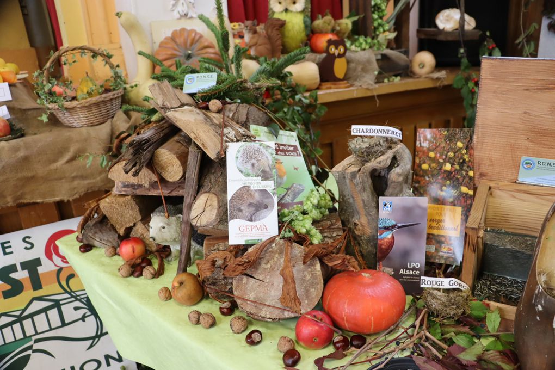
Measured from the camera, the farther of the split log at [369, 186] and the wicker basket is the wicker basket.
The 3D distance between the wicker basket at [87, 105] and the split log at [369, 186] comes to 1.0 meters.
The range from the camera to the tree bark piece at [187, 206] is 1.3 meters.
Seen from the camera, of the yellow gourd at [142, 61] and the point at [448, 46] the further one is the point at [448, 46].
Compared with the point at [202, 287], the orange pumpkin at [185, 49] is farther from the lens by 0.9 meters.
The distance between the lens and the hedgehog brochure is 1.3 meters.
